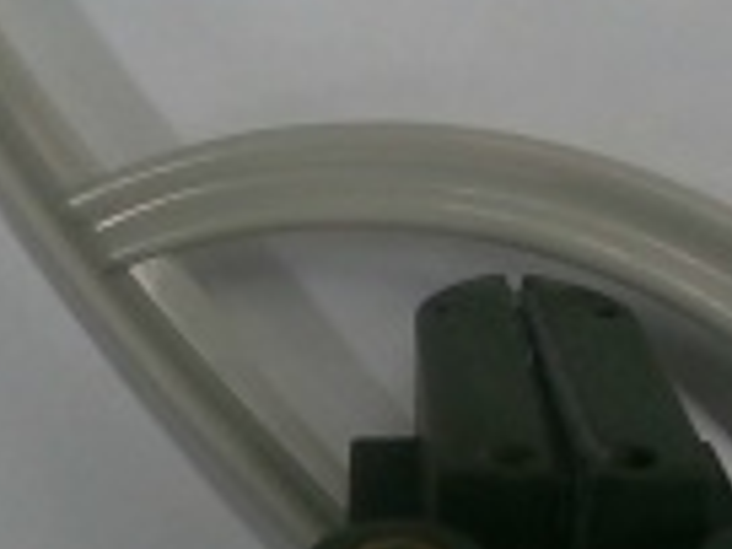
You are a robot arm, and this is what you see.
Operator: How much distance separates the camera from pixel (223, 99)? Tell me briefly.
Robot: The camera is separated from pixel (223, 99) by 12.8 centimetres.
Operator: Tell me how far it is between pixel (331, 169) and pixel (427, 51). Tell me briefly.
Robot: The vector from pixel (331, 169) to pixel (427, 51) has a length of 2.8 centimetres.
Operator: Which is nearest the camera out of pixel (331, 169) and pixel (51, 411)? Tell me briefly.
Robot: Between pixel (331, 169) and pixel (51, 411), the one closer to the camera is pixel (331, 169).
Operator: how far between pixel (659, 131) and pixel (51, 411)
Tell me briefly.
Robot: The 3D distance between pixel (659, 131) and pixel (51, 411) comes to 6.9 centimetres.
